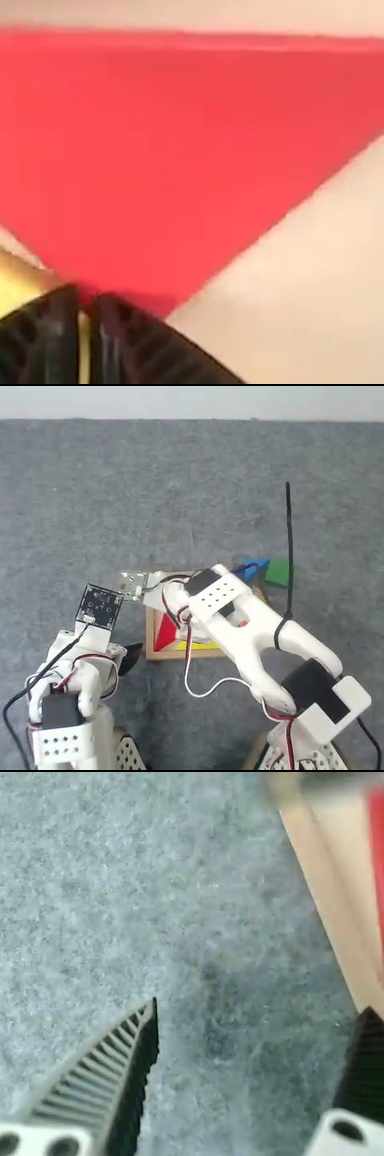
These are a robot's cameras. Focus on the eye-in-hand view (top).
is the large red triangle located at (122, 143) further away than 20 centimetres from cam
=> no
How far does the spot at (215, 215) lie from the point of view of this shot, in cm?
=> about 12.6 centimetres
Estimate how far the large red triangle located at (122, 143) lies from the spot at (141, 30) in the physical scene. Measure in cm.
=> about 1.7 centimetres
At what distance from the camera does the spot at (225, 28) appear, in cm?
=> about 11.8 centimetres
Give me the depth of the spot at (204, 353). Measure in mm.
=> about 111 millimetres
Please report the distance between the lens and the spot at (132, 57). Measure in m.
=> about 0.114 metres
